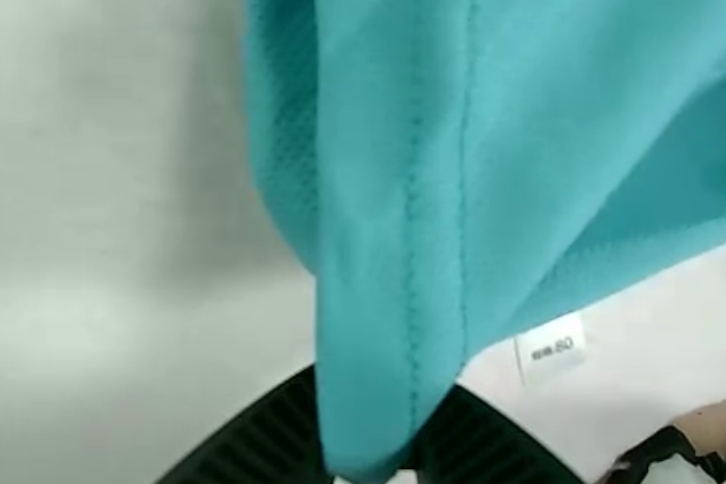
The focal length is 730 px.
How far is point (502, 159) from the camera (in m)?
0.116
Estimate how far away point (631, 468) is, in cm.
22.9
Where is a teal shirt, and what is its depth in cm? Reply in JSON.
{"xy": [526, 91], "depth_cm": 11.4}
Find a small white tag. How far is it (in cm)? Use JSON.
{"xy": [552, 348], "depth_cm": 18.8}
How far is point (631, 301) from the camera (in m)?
0.185
